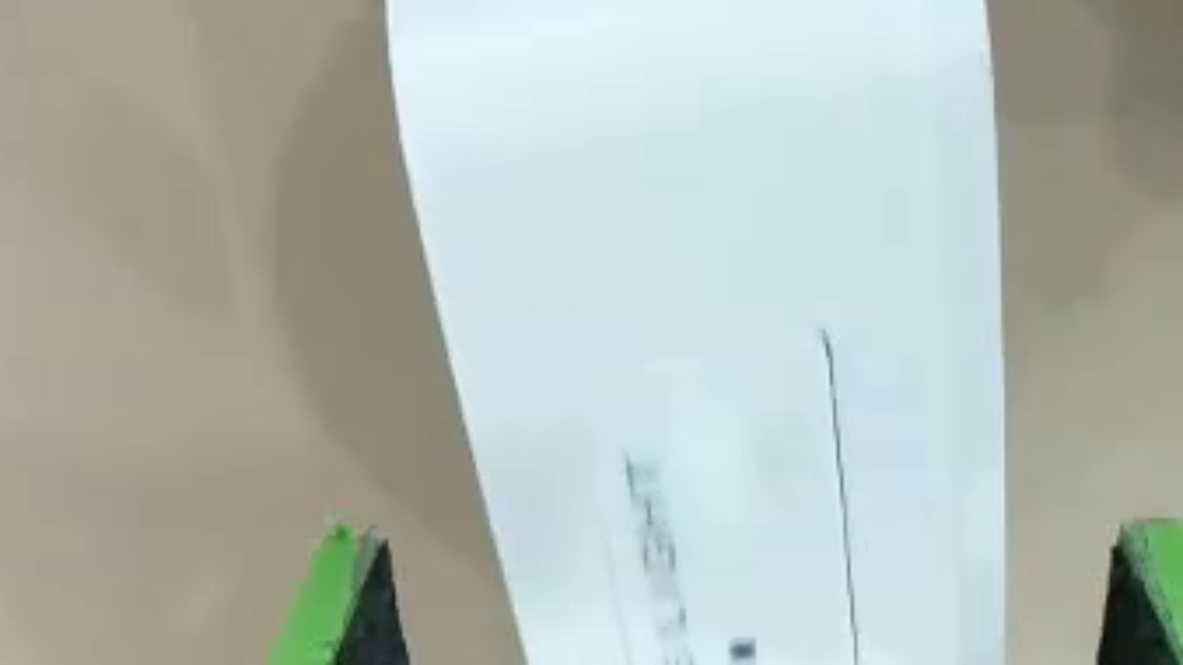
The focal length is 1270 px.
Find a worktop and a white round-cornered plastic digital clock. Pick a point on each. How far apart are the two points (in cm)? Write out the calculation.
Worktop: pixel (5, 50), depth ~ 15.5 cm
White round-cornered plastic digital clock: pixel (701, 365), depth ~ 10.1 cm
Gap across the image ~ 10.1 cm
Depth gap = 15.5 - 10.1 = 5.4 cm
Distance = sqrt(gap across the image**2 + depth gap**2) = sqrt(10.1**2 + 5.4**2) = 11.5 cm
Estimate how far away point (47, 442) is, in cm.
17.6
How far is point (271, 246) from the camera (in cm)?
17.0
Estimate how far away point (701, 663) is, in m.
0.112
